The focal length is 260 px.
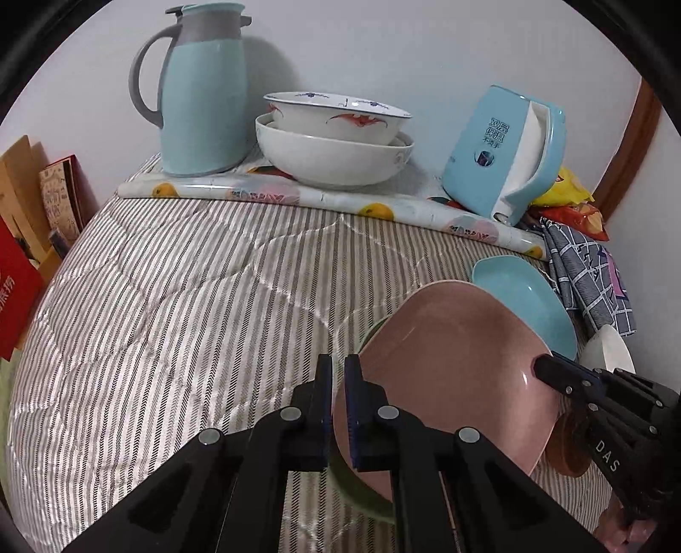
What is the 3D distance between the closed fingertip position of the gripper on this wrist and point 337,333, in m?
0.06

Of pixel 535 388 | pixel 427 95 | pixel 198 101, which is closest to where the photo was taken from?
pixel 535 388

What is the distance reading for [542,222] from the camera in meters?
0.29

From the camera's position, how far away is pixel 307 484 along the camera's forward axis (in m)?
0.13

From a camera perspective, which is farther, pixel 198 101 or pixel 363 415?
pixel 198 101

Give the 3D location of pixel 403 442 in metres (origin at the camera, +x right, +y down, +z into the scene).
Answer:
(0.019, 0.041, 0.064)

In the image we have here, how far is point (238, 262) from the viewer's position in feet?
0.71

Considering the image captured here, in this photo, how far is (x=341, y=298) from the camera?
0.698 feet

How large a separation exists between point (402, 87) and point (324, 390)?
1.415 ft

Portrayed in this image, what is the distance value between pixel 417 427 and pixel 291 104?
27.0 centimetres

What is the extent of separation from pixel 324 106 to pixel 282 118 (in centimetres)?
5.8

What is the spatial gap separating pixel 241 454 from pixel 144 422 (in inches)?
4.90

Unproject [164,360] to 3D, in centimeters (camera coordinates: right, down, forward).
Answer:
(-12.4, 4.6, 15.6)

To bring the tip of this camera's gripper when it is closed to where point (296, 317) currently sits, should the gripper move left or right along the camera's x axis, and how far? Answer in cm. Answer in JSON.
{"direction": "left", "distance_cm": 2.9}

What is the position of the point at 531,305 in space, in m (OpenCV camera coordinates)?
(0.226, 0.011, 0.241)

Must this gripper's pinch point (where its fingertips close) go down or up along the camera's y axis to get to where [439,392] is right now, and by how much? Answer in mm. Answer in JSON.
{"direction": "down", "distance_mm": 29}

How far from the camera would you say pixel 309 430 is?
2.88 inches

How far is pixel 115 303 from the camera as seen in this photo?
0.554 ft

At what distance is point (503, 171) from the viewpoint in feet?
0.85

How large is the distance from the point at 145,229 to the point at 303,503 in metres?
0.29

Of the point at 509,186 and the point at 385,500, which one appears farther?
the point at 509,186

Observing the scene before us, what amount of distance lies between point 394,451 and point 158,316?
0.19m

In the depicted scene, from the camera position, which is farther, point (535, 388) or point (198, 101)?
point (198, 101)

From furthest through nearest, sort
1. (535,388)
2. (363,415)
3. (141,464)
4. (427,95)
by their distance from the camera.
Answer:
(427,95)
(535,388)
(141,464)
(363,415)

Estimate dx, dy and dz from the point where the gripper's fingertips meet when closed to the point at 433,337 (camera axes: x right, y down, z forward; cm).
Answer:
(6.8, -0.6, 4.1)

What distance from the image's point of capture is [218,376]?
15.9 centimetres

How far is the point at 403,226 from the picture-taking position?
284mm
